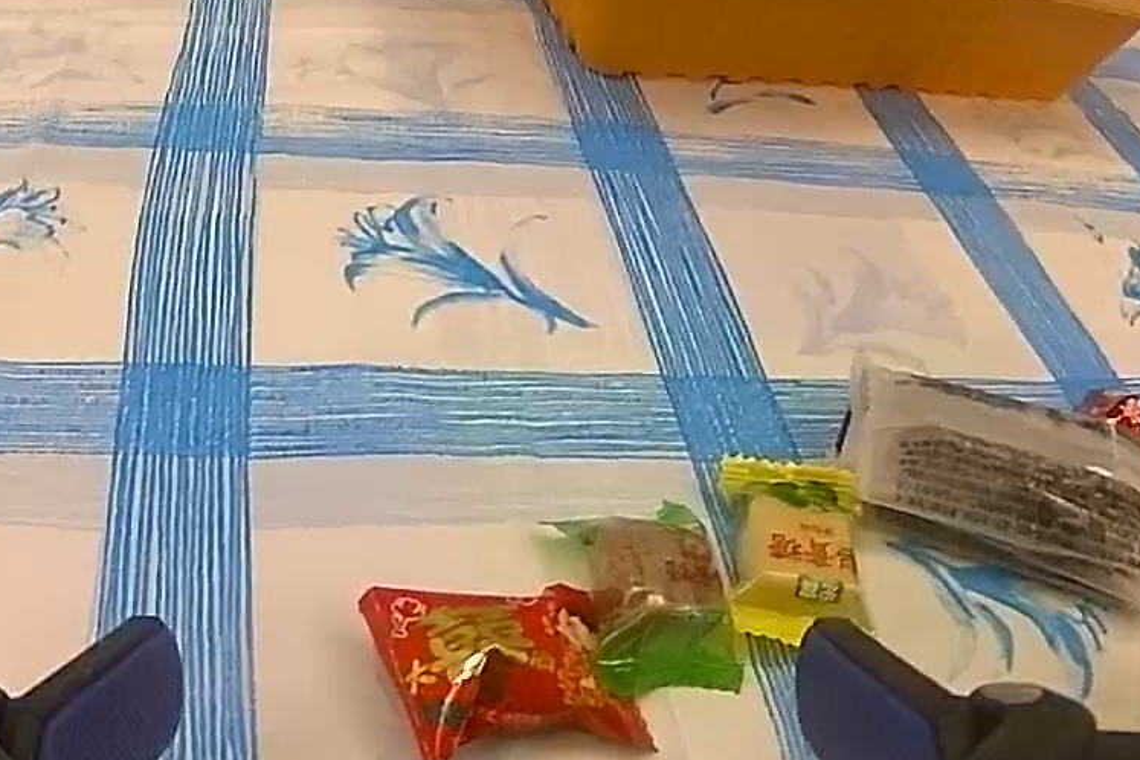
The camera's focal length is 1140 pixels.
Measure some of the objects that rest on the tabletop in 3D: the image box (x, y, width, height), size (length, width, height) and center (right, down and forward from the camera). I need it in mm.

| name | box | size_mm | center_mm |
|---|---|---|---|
| clear plastic snack packet | [549, 502, 194, 195] | [42, 32, 15] | [16, 38, 210] |

